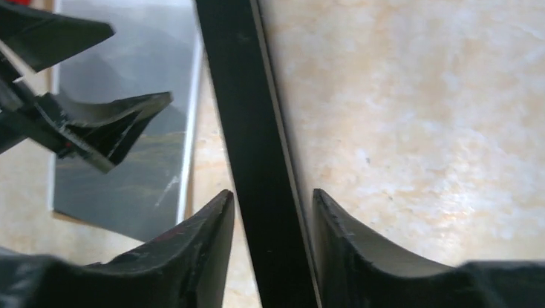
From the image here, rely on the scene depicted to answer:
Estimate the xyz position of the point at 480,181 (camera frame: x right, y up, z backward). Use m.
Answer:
(0.245, -0.032, -0.368)

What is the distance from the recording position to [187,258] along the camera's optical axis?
7.5 cm

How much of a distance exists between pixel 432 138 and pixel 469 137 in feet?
0.132

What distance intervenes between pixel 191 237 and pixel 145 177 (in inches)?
18.85

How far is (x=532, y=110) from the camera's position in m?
0.342

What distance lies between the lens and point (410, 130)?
38.8 cm

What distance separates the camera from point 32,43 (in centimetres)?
25.9

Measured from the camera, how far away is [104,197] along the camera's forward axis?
0.568 m

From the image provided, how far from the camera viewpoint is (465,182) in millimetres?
374

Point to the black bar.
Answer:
(252, 103)

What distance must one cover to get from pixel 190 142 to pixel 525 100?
1.424 ft

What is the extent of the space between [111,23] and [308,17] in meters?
0.325

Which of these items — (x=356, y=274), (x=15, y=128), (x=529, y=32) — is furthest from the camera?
(x=529, y=32)

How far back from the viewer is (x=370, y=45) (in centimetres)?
39.2

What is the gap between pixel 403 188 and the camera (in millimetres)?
398

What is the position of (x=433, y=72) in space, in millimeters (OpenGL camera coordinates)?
(191, 97, -371)

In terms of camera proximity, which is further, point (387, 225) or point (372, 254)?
point (387, 225)

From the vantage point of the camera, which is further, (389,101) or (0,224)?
(0,224)
